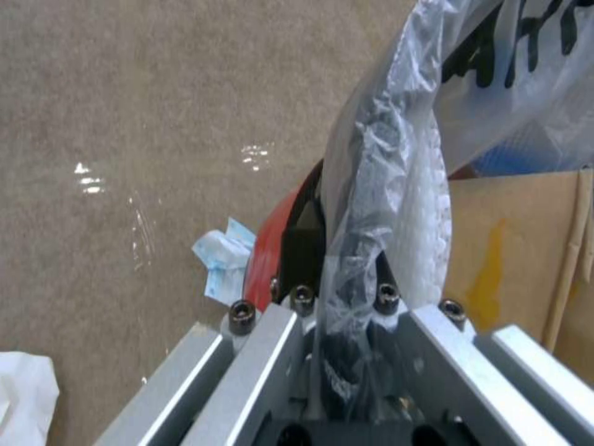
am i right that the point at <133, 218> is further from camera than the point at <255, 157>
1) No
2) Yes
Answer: 1)
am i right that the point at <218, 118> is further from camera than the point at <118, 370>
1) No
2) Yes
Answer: 2)
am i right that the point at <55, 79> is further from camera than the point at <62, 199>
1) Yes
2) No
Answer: 1)
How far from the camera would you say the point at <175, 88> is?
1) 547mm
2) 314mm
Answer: 1)
